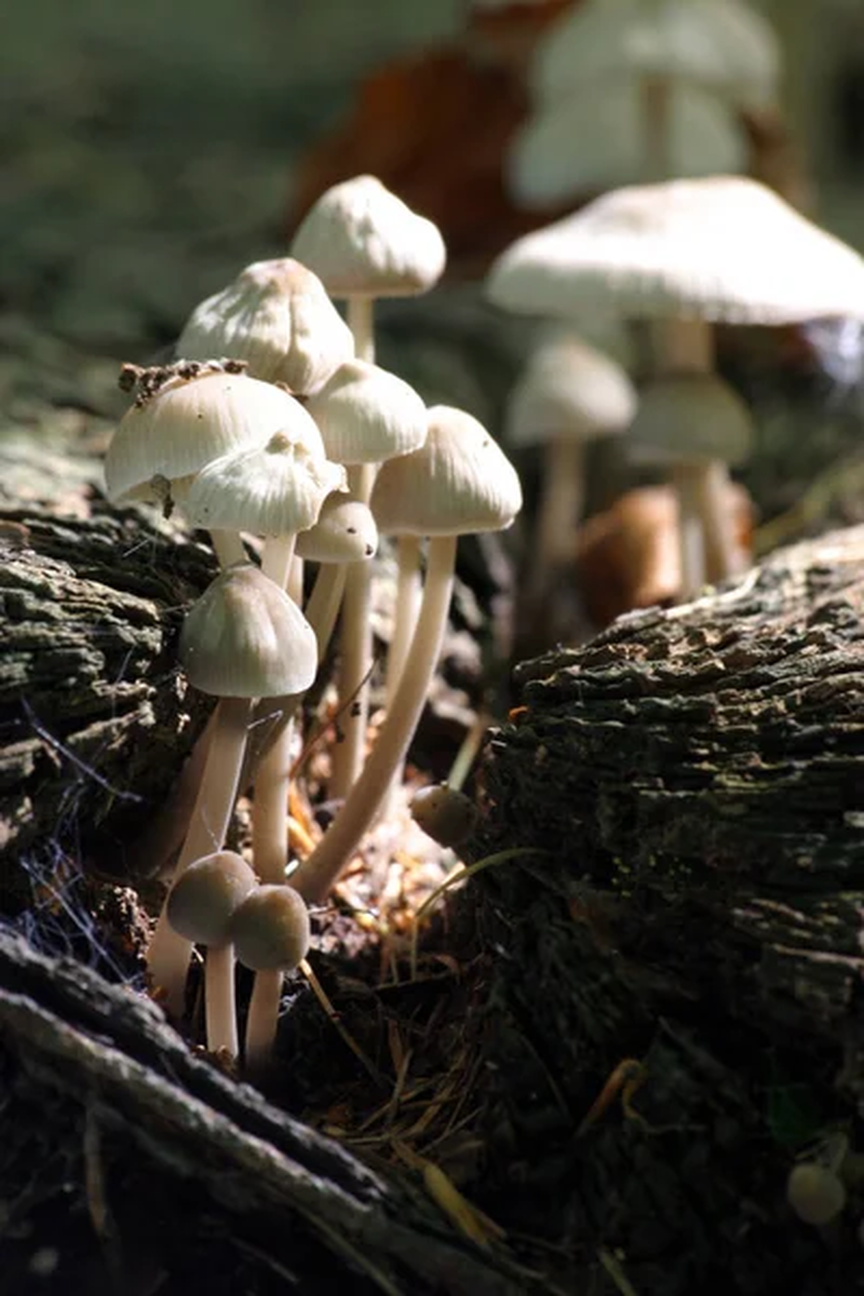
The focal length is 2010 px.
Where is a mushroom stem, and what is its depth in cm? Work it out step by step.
Position in the image: (387, 735)
Edge pixels: (318, 899), (452, 536)
Size in pixels = sqrt((452 - 318)^2 + (899 - 536)^2) = 387 px
Actual size ≈ 5.2 cm
Depth = focal length * actual size / size in pixels = 2010 * 5.2 / 387 = 27.0 cm
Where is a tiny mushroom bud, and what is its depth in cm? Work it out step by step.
Position in the image: (212, 927)
Edge pixels: (208, 856), (221, 1048)
Size in pixels = sqrt((221 - 208)^2 + (1048 - 856)^2) = 192 px
Actual size ≈ 2.3 cm
Depth = focal length * actual size / size in pixels = 2010 * 2.3 / 192 = 24.1 cm
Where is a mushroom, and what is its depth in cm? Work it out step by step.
Position in the image: (439, 515)
Edge pixels: (318, 899), (469, 415)
Size in pixels = sqrt((469 - 318)^2 + (899 - 415)^2) = 507 px
Actual size ≈ 6.6 cm
Depth = focal length * actual size / size in pixels = 2010 * 6.6 / 507 = 26.2 cm
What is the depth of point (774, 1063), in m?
0.222
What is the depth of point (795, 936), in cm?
22.2
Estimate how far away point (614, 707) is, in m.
0.248
